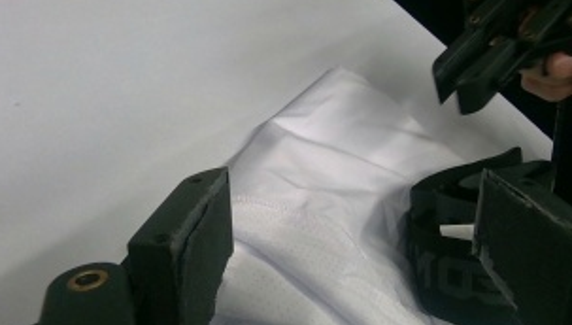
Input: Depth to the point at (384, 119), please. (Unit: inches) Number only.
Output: 11.1
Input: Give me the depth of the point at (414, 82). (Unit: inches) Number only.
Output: 13.5
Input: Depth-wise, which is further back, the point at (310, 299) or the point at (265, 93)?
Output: point at (265, 93)
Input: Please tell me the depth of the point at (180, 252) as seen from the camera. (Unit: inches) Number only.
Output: 2.8
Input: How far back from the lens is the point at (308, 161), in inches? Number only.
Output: 8.6
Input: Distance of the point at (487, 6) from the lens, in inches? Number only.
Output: 8.8
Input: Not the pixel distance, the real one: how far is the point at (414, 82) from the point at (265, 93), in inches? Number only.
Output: 6.4
